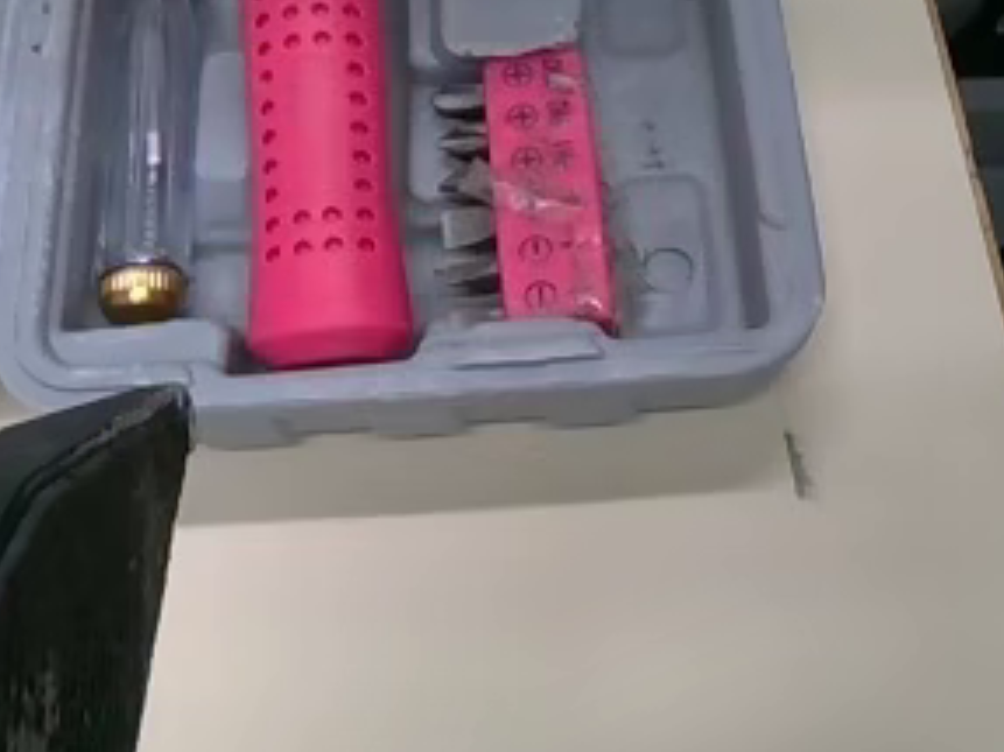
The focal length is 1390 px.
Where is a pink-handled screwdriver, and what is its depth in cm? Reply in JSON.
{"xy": [330, 302], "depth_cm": 19.3}
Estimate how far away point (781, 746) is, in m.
0.18
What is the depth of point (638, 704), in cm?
18.6
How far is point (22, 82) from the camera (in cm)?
21.1
